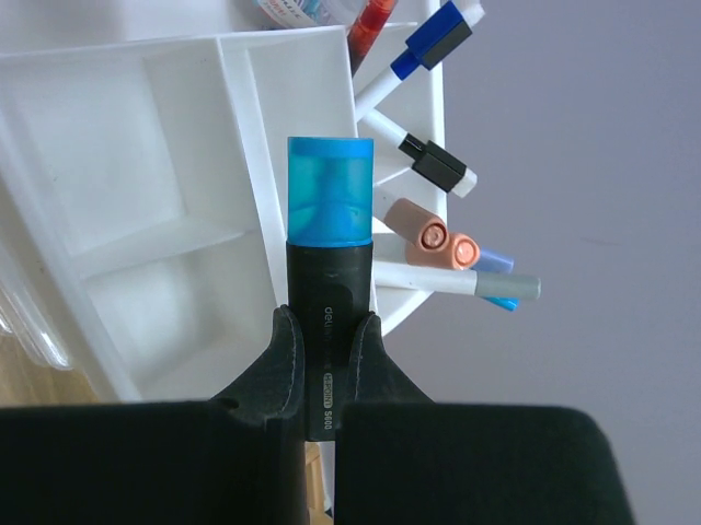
### What's the blue cap at column 330, row 170's width?
around 1.0 inches

